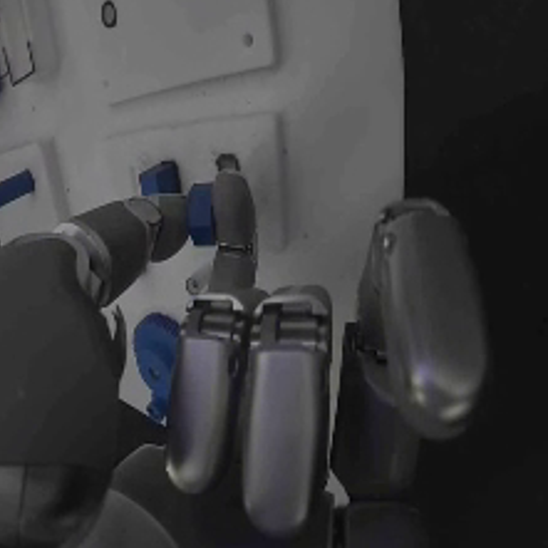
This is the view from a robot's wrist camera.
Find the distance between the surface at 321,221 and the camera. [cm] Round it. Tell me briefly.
The depth of the surface at 321,221 is 16 cm.
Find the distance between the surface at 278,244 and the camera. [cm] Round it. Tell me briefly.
The depth of the surface at 278,244 is 16 cm.
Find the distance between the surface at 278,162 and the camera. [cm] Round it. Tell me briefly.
The depth of the surface at 278,162 is 14 cm.
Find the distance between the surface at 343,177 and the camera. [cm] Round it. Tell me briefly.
The depth of the surface at 343,177 is 14 cm.
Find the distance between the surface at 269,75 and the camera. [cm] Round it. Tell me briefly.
The depth of the surface at 269,75 is 14 cm.
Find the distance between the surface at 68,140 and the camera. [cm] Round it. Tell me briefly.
The depth of the surface at 68,140 is 20 cm.
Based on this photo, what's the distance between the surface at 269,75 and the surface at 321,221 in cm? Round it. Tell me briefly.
The estimated distance from the surface at 321,221 to the surface at 269,75 is 6 cm.
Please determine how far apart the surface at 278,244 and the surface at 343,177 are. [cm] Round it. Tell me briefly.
Going straight from the surface at 278,244 to the surface at 343,177 covers 4 cm.
